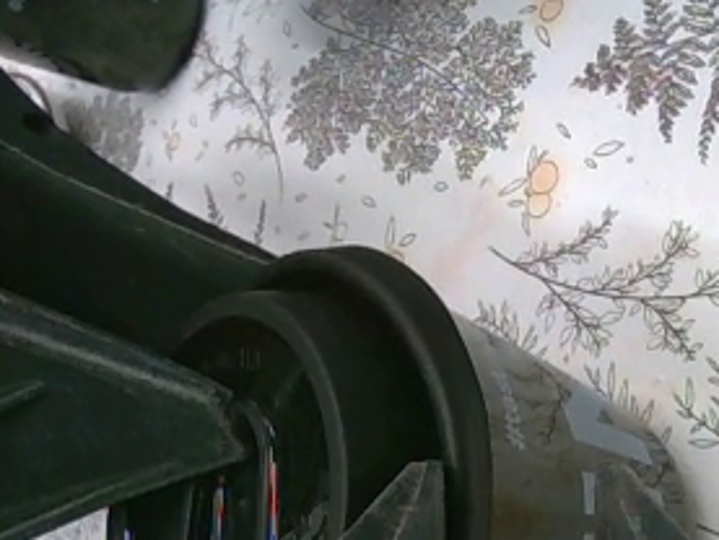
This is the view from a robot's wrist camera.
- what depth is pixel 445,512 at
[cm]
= 14.4
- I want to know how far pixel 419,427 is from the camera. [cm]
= 15.4
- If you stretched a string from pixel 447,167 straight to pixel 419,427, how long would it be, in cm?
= 17.1
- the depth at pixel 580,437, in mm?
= 182
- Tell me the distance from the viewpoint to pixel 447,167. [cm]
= 31.5
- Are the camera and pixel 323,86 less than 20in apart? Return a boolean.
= True
